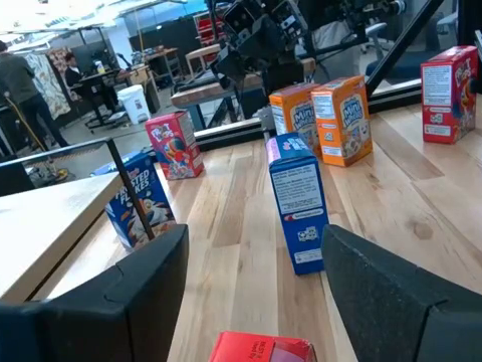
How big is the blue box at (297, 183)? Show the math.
True size ≈ 13.8 cm
Edge pixels: (286, 133), (317, 271)
Size in the image = √((317 − 286)² + (271 − 133)²) = 141 px
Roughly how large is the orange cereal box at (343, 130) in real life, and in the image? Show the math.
True size ≈ 12.8 cm
Edge pixels: (336, 80), (348, 164)
Size in the image = √((348 − 336)² + (164 − 80)²) = 85 px
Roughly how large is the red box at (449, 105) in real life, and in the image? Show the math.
True size ≈ 13.3 cm
Edge pixels: (449, 49), (449, 143)
Size in the image = 143 − 49 = 94 px
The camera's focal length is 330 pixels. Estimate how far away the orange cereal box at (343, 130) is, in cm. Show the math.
Depth = focal length × true size / size in the image = 330 × 12.8 / 85 = 49.7 cm
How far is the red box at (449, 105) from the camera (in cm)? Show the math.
Depth = focal length × true size / size in the image = 330 × 13.3 / 94 = 46.7 cm
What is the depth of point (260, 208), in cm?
46.4
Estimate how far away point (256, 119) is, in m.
0.828
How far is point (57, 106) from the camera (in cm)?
405.9
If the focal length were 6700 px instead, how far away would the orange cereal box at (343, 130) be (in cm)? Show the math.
Depth = focal length × true size / size in the image = 6700 × 12.8 / 85 = 1008.9 cm
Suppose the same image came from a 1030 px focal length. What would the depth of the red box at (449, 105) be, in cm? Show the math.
Depth = focal length × true size / size in the image = 1030 × 13.3 / 94 = 145.7 cm
